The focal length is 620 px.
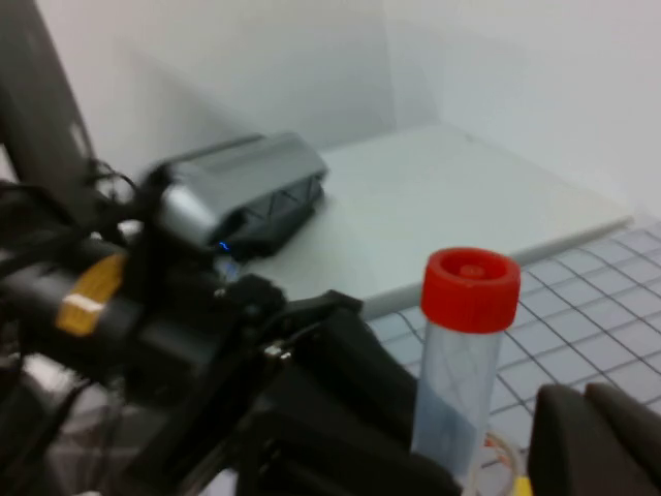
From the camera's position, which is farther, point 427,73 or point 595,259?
point 427,73

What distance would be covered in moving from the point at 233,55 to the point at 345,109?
0.847 ft

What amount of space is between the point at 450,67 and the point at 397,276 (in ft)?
1.764

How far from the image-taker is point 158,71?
121.5 cm

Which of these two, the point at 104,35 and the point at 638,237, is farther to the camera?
the point at 104,35

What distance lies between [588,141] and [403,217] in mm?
260

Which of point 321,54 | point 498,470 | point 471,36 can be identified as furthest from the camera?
point 321,54

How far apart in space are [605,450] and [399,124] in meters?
1.365

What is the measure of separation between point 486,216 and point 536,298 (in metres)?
0.213

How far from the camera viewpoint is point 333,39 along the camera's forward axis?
50.10 inches

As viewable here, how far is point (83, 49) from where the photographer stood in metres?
1.164

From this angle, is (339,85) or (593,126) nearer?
(593,126)

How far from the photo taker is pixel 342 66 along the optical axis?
1.296 meters

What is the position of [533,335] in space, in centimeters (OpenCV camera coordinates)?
(20.0, 7.4, 59.5)

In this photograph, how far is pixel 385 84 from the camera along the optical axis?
1.340 meters

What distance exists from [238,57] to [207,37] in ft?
0.224

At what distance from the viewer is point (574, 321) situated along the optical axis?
601 mm

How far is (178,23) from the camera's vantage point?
3.900 ft

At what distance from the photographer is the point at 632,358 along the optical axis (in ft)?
1.784

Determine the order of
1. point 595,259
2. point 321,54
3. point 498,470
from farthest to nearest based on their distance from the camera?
point 321,54, point 595,259, point 498,470

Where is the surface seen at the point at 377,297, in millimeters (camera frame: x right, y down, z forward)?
(63, 46, 722)

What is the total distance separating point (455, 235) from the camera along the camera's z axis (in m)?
0.806

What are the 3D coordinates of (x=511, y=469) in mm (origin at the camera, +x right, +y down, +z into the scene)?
(135, 152, 450)
